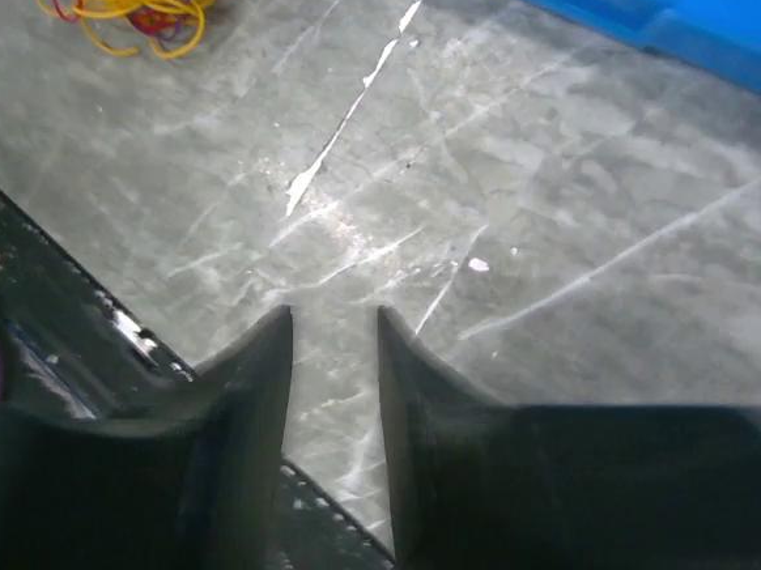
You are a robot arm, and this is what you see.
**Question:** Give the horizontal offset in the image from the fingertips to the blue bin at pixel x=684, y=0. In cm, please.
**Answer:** 9.3 centimetres right.

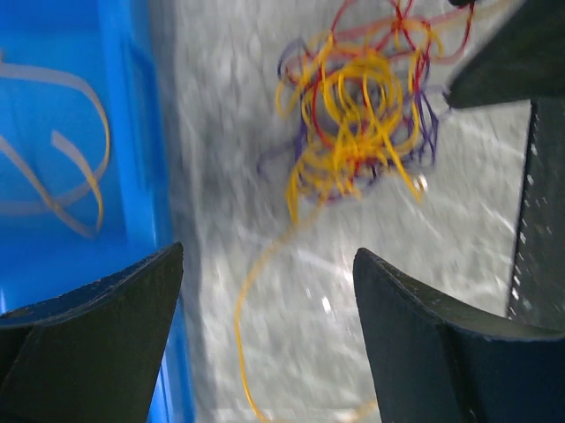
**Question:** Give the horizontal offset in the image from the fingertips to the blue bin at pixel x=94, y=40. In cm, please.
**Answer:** 11.0 centimetres left.

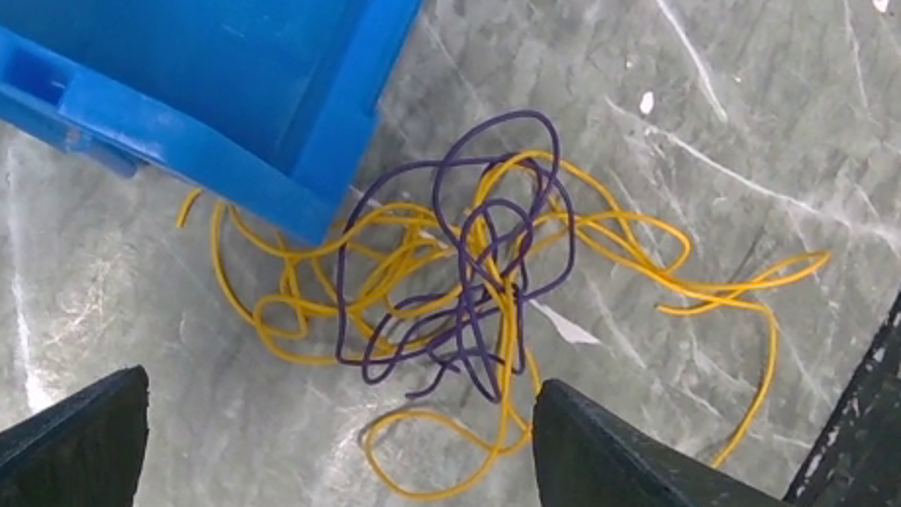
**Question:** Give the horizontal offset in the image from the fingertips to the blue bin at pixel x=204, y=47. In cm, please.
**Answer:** 5.0 centimetres left.

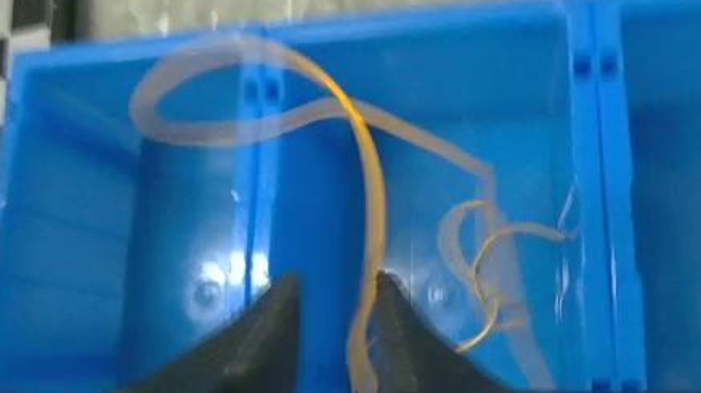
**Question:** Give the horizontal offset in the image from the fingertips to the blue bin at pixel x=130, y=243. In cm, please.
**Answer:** 15.1 centimetres left.

